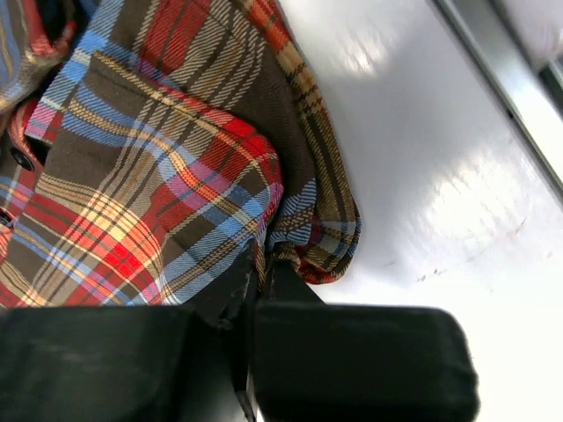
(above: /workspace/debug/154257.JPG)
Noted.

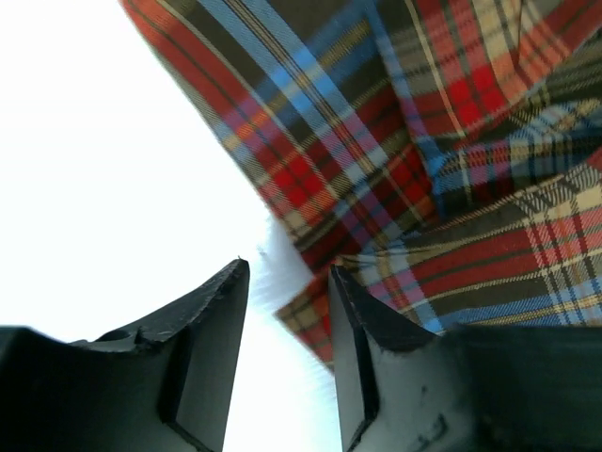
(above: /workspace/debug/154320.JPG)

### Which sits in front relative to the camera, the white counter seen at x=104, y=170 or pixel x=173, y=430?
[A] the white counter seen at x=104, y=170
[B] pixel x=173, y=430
[B] pixel x=173, y=430

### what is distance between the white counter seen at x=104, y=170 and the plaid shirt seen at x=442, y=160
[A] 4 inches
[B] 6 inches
[B] 6 inches

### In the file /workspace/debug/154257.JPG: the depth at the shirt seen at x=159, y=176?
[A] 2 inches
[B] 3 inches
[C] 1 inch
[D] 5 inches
[D] 5 inches

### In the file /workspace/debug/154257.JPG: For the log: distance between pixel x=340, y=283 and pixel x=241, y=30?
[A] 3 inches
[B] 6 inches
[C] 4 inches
[C] 4 inches

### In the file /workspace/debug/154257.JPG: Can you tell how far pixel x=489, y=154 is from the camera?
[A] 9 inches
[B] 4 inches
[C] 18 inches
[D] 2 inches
[B] 4 inches

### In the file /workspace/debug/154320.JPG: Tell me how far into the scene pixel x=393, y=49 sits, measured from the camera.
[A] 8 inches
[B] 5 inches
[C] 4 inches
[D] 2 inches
[B] 5 inches

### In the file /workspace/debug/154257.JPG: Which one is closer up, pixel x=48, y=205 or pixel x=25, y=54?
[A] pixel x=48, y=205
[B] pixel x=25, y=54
[B] pixel x=25, y=54

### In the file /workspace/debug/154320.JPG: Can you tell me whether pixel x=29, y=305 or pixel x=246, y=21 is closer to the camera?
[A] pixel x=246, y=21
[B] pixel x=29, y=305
[A] pixel x=246, y=21

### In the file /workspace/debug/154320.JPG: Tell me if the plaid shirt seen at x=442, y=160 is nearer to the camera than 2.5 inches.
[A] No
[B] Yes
[A] No

